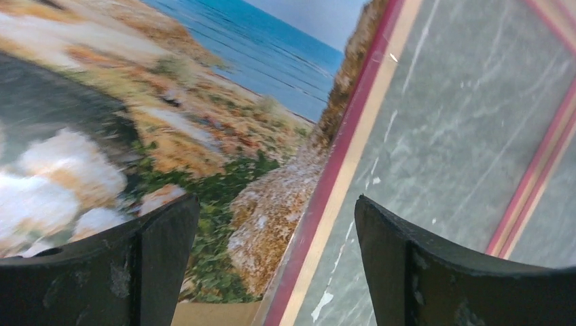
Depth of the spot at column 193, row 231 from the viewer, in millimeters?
approx. 143 millimeters
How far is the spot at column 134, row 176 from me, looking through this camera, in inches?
approx. 6.6 inches
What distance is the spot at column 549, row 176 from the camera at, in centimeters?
approx. 40.0 centimeters
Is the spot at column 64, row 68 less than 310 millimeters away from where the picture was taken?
yes
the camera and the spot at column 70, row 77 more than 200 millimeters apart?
no
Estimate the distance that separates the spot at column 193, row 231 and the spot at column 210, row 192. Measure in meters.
approx. 0.051 meters
